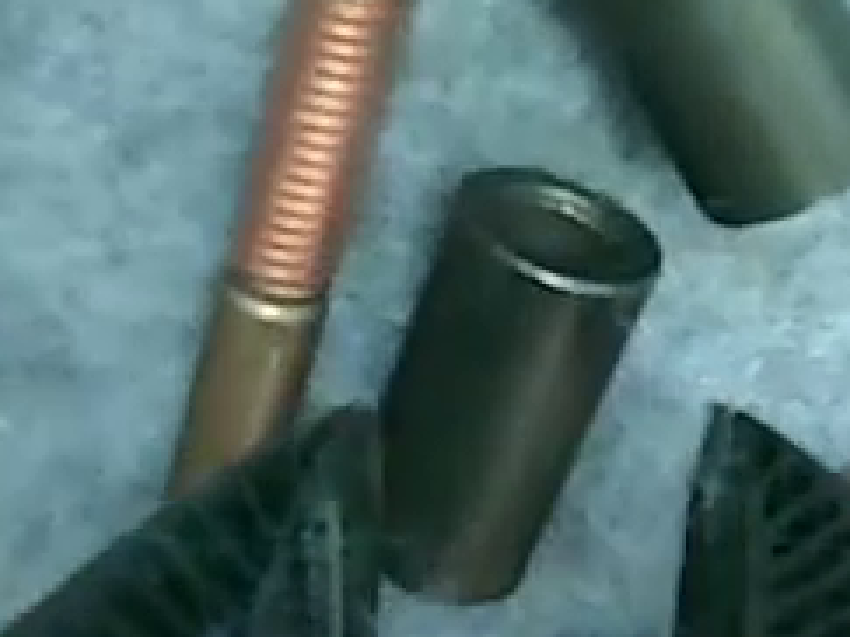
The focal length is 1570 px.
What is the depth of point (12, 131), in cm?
13.2
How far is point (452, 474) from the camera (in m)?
0.131
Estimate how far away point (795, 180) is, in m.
0.115
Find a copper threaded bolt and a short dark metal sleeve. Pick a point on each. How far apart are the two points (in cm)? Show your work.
Copper threaded bolt: pixel (281, 204), depth ≈ 12.7 cm
Short dark metal sleeve: pixel (515, 379), depth ≈ 12.5 cm
Offset across the image ≈ 2.3 cm
Depth offset = 12.7 - 12.5 = 0.2 cm
Straight-line distance = √(offset across the image² + depth offset²) = √(2.3² + 0.2²) = 2.3 cm
